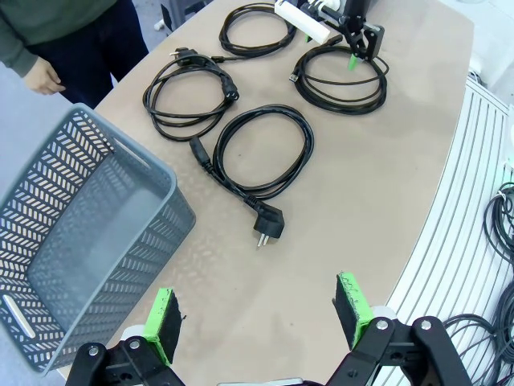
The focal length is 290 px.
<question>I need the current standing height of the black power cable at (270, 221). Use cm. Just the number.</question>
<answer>3.7</answer>
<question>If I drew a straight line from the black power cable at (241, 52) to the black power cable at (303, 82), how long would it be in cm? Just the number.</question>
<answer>13.0</answer>
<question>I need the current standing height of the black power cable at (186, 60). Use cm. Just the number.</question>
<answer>3.6</answer>
